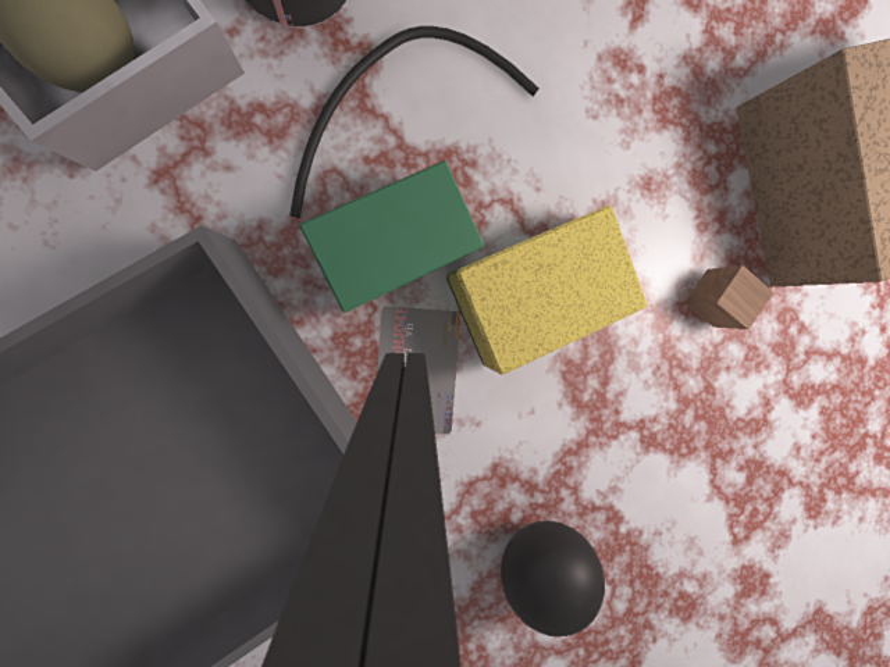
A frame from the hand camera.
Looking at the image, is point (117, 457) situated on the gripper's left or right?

Left.

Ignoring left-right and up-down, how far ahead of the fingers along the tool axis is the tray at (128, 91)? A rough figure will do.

152 millimetres.

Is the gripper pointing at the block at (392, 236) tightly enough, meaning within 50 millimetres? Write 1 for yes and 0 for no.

1

